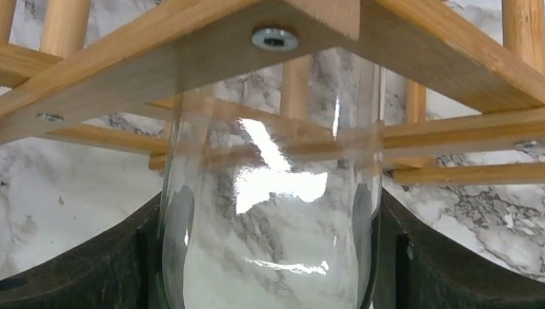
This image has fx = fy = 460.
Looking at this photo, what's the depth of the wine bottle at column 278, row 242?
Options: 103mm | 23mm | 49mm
103mm
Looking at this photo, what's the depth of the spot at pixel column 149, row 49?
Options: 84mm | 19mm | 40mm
84mm
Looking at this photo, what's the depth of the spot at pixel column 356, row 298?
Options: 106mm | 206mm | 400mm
106mm
